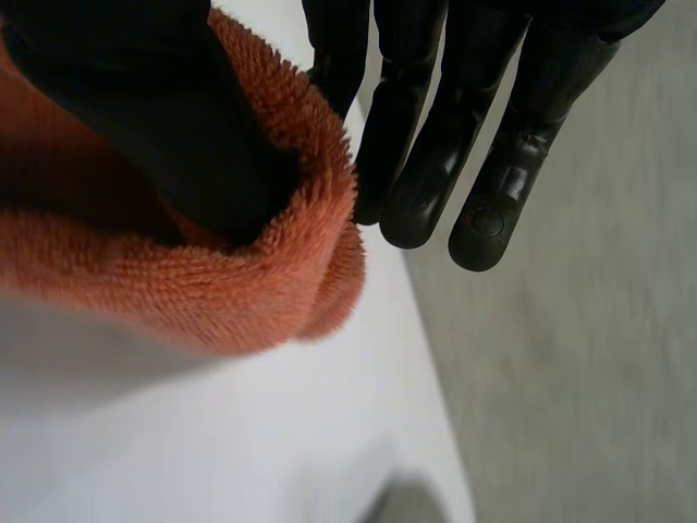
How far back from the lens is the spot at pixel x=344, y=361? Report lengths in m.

0.407

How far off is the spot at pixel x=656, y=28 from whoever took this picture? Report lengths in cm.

51.9

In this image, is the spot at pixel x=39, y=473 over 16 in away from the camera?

No

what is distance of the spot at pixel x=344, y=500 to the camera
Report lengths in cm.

34.6

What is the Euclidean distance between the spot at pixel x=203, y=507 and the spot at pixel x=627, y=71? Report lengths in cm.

64.5

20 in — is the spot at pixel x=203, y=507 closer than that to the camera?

Yes

